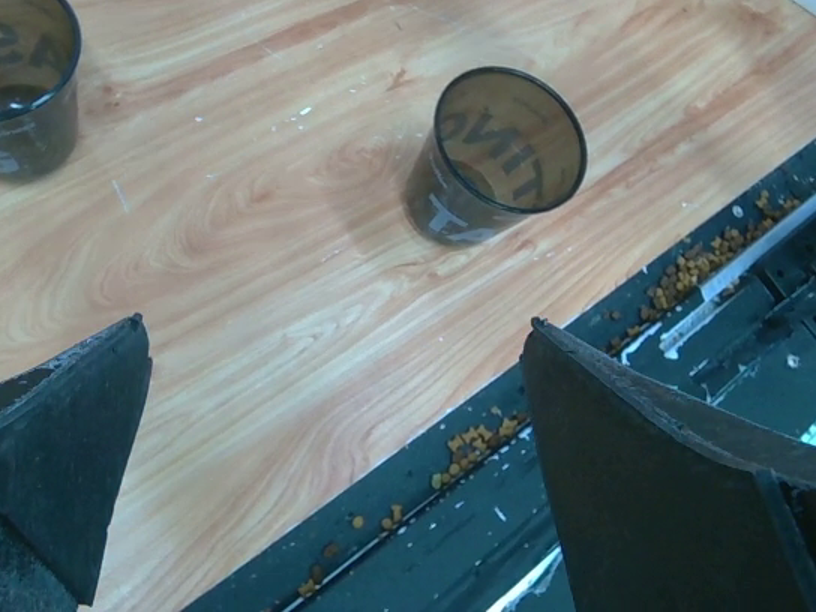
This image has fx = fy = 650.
How far to go forward till I'm level with the cup at x=500, y=168, in centimetres?
23.1 cm.
The cup at x=500, y=168, left or right of the fingertips, and how much, in centimetres?
Right: 10.4 cm.
